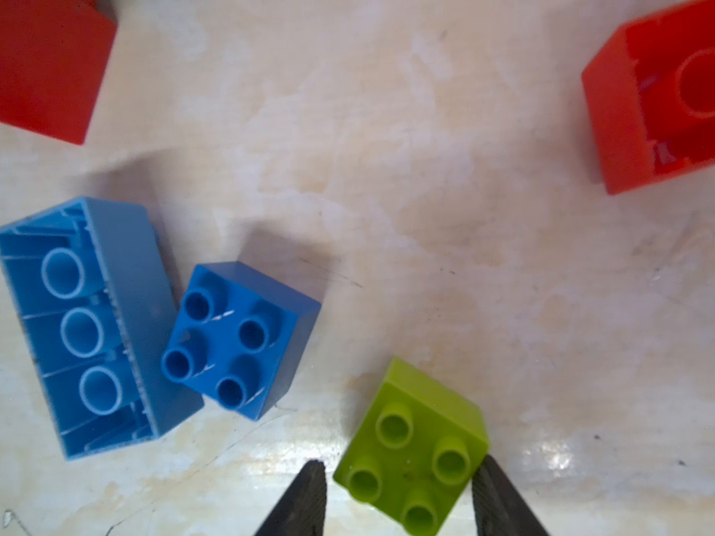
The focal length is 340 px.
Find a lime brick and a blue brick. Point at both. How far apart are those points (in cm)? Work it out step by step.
Lime brick: at (419, 447), depth ≈ 8.9 cm
Blue brick: at (90, 289), depth ≈ 9.8 cm
Difference in the image plane ≈ 10.3 cm
Depth difference = 9.8 − 8.9 = 0.9 cm
Distance = √(difference in the image plane² + depth difference²) = √(10.3² + 0.9²) = 10.3 cm
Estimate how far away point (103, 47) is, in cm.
10.7
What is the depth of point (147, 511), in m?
0.124
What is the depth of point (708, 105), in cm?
7.2
